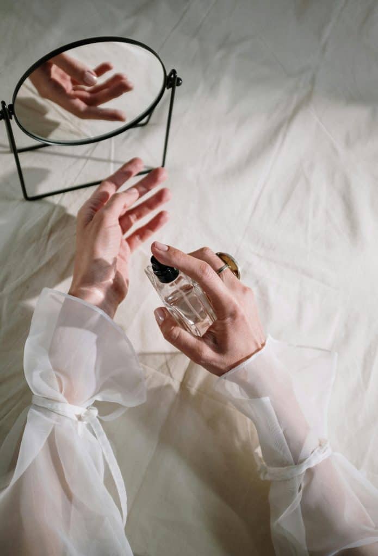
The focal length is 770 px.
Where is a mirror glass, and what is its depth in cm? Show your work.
Location: (89, 91)
Opposite edges: (16, 115), (162, 67)
Apparent size = sqrt((162 - 16)**2 + (115 - 67)**2) = 154 px
Physical size ~ 15.8 cm
Distance = focal length * physical size / apparent size = 770 * 15.8 / 154 = 79.0 cm
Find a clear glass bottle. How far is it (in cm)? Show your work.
Location: (181, 297)
Opposite edges: (150, 257), (208, 327)
Apparent size = sqrt((208 - 150)**2 + (327 - 257)**2) = 91 px
Physical size ~ 8.9 cm
Distance = focal length * physical size / apparent size = 770 * 8.9 / 91 = 75.3 cm
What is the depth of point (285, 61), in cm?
100.9
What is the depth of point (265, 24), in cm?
102.9
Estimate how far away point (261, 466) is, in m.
0.746
